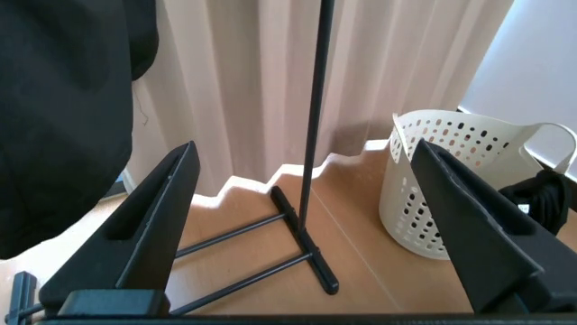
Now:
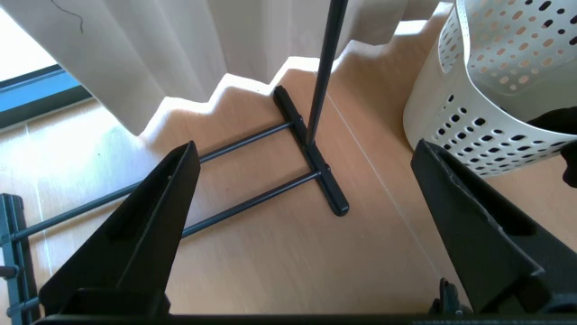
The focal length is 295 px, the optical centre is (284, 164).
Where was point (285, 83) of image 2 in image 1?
[280, 184]
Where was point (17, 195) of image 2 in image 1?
[34, 275]
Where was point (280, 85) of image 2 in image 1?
[276, 185]
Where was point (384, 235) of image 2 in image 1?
[373, 311]
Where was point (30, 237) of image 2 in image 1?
[33, 317]
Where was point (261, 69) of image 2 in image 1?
[261, 170]
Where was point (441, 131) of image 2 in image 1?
[405, 211]
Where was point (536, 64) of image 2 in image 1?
[471, 165]
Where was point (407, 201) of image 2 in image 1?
[390, 280]
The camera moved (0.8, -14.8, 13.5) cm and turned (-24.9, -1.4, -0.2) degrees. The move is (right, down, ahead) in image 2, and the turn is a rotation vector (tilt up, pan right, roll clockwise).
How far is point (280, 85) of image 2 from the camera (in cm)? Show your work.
Match in image 1: (276, 185)
Lens distortion: small
With the camera's turn undone = (276, 185) rotated by (24.9, 1.4, 0.2) degrees = (283, 52)
Parallax in y = 52 - 85 = -33 px
Pixels from centre = 52 - 164 = -112 px
Depth = (focal length * move down - pixels from centre * move ahead) / parallax = (295 * (-14.8) - (-112) * 13.5) / (-33) = (-4366 - (-1512)) / (-33) = -2854 / (-33) = 86.5 cm
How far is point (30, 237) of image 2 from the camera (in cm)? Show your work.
Match in image 1: (33, 317)
Lens distortion: small
With the camera's turn undone = (33, 317) rotated by (24.9, 1.4, 0.2) degrees = (71, 175)
Parallax in y = 175 - 237 = -62 px
Pixels from centre = 175 - 164 = 11 px
Depth = (focal length * move down - pixels from centre * move ahead) / parallax = (295 * (-14.8) - 11 * 13.5) / (-62) = (-4366 - 148.5) / (-62) = -4514.5 / (-62) = 72.8 cm
